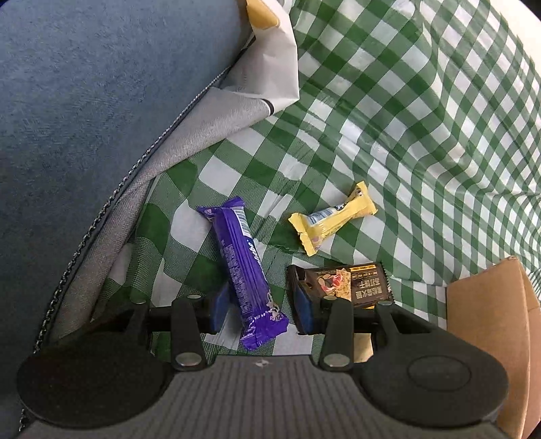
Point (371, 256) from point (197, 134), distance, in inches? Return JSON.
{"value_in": 8.6}
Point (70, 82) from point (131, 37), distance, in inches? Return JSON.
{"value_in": 1.7}
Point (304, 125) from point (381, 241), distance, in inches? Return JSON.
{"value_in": 7.1}
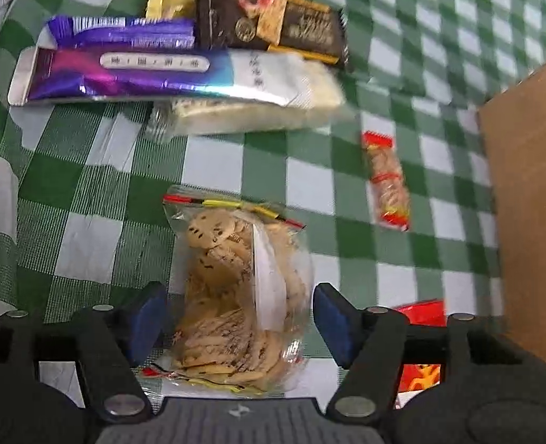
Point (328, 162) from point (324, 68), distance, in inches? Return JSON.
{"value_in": 2.4}
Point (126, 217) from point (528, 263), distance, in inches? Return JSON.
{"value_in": 11.6}
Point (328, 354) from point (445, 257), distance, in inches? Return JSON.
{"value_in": 4.9}
